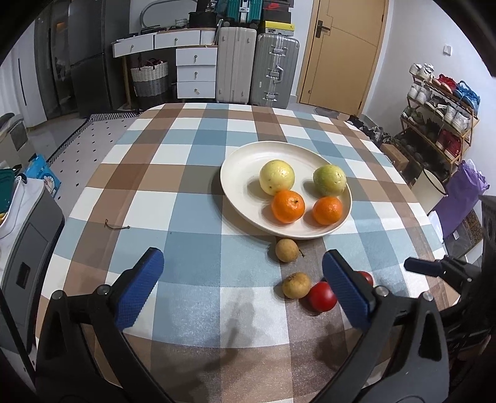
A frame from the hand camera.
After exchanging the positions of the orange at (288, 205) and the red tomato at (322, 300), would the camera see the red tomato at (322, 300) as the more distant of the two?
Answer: yes
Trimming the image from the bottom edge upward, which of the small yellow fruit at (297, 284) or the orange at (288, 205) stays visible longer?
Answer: the orange
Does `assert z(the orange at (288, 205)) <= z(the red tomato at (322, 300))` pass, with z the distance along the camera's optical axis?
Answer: no
